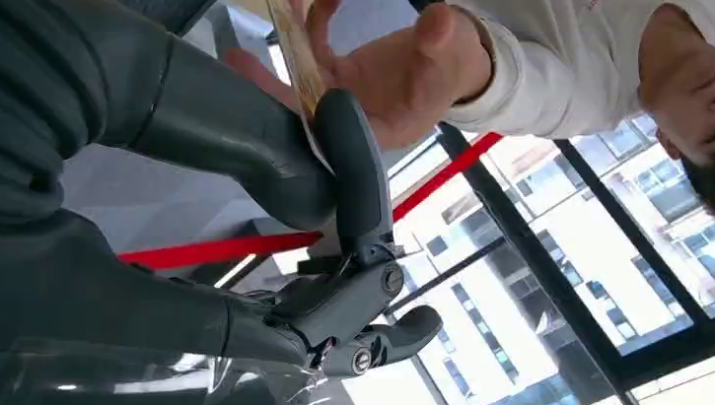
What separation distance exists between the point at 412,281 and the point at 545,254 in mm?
1334

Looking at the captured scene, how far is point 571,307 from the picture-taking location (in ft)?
10.497

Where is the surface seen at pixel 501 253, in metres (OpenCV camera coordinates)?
(1.282, 0.457, 3.776)

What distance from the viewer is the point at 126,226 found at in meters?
2.482

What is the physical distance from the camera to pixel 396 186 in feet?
13.485

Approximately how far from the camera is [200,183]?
251.3 cm

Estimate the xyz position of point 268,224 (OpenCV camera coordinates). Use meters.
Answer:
(-0.736, 0.181, 3.559)

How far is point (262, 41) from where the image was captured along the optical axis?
63.77 inches

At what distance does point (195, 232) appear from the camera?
309.0cm

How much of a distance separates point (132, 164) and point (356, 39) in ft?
4.034

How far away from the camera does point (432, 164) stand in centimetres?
397.5

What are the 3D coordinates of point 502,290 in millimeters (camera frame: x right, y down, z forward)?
(1297, 786, 3787)

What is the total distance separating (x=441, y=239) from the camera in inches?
160.73

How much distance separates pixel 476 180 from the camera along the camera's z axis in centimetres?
366.3
